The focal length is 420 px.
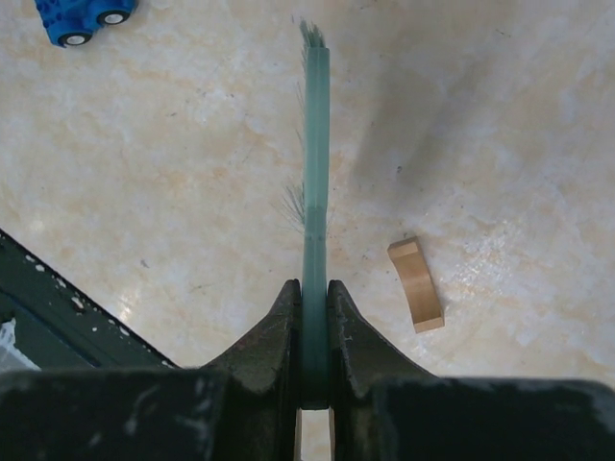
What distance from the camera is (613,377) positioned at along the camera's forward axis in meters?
0.33

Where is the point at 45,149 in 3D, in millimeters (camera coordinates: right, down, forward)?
(-281, -87, 459)

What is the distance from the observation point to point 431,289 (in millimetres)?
350

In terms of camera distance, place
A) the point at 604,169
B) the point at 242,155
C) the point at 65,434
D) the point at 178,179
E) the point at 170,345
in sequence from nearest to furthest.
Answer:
the point at 65,434
the point at 604,169
the point at 242,155
the point at 178,179
the point at 170,345

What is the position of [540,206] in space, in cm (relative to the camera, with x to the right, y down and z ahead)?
(18.7, -2.0, 32.1)

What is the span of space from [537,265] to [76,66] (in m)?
0.47

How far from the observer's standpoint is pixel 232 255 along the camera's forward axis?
1.354ft

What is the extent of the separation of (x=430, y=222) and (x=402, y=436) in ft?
1.07

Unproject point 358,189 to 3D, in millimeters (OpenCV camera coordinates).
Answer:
(45, -36, 363)

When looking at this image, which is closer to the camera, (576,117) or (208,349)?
(576,117)

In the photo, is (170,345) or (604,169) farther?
(170,345)

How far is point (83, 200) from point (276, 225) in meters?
0.22

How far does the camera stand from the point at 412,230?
355 mm

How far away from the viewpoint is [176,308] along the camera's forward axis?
444 mm

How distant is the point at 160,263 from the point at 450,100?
1.052ft

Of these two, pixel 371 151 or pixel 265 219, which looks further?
pixel 265 219

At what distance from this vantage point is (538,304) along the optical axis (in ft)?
1.10

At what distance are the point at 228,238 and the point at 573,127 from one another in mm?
312

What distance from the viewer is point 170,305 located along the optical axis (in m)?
0.45

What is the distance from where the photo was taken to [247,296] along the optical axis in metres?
0.41

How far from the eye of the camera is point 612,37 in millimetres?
288

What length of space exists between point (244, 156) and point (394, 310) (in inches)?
7.80

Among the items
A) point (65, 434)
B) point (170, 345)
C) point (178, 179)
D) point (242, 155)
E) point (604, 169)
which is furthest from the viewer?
point (170, 345)
